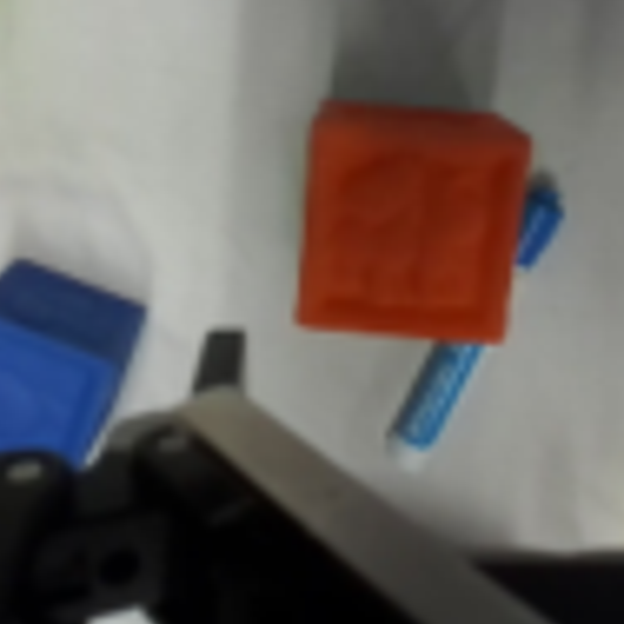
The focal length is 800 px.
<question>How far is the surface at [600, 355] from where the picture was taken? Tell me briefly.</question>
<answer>31.7 cm.</answer>
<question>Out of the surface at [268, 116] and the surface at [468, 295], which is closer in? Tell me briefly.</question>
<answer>The surface at [468, 295], by the look of it.</answer>
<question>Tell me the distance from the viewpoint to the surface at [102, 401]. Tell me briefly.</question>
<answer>Maybe 28.3 cm.</answer>
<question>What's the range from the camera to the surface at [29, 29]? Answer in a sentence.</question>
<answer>I'd say 28.0 cm.</answer>
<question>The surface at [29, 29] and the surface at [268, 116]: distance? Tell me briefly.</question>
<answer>Around 9.1 cm, point to point.</answer>
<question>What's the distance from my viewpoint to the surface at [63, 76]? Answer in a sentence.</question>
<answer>That's 28.6 cm.</answer>
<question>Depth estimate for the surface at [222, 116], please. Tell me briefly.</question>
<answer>Approximately 28.9 cm.</answer>
